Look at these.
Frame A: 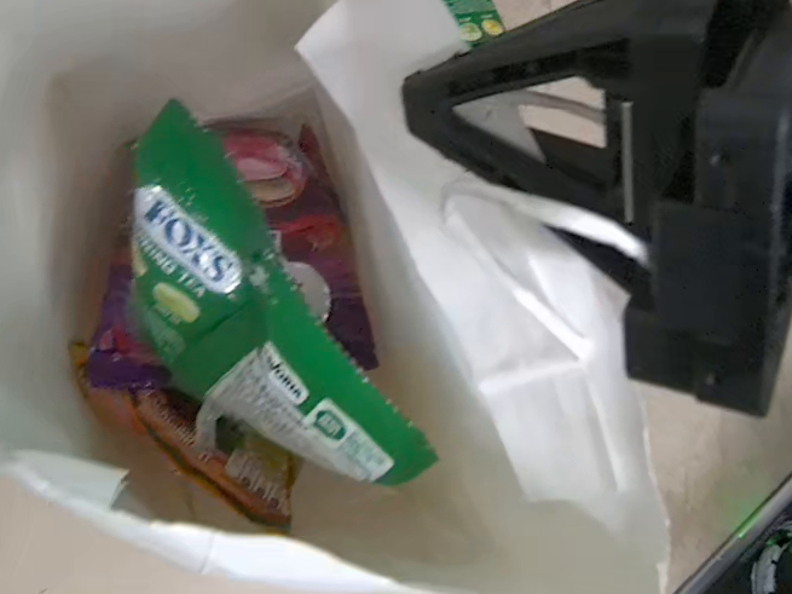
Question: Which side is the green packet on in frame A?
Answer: Left.

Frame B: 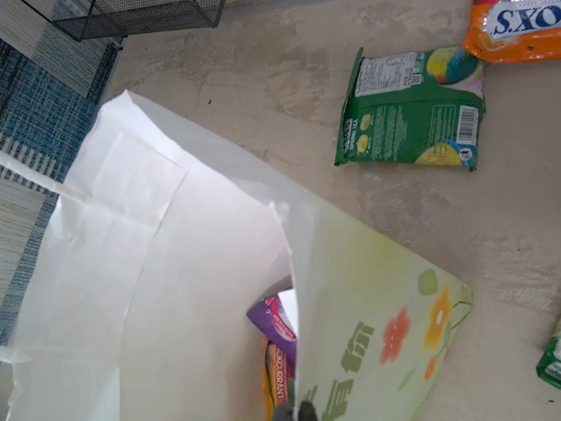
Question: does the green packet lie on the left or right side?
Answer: Right.

